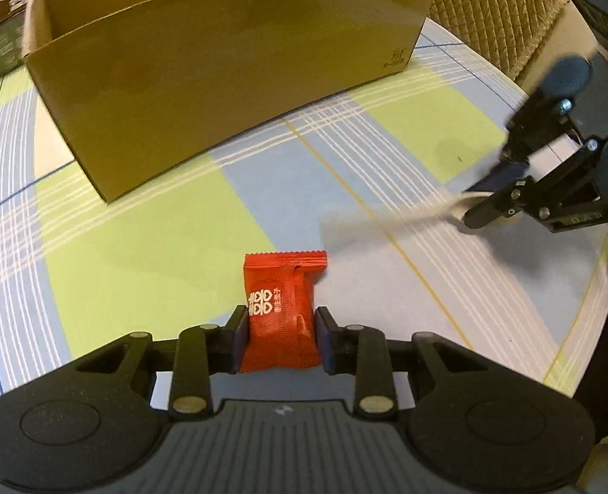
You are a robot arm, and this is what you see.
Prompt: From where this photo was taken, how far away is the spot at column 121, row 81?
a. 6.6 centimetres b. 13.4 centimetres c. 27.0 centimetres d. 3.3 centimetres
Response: b. 13.4 centimetres

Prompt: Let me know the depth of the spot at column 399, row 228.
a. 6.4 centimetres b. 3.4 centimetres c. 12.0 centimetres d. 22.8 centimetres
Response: d. 22.8 centimetres

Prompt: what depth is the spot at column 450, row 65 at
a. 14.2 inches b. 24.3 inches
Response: a. 14.2 inches

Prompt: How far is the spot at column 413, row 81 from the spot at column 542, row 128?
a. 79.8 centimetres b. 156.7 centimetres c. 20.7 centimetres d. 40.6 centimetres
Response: c. 20.7 centimetres

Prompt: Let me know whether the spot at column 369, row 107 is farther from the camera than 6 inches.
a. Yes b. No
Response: a. Yes

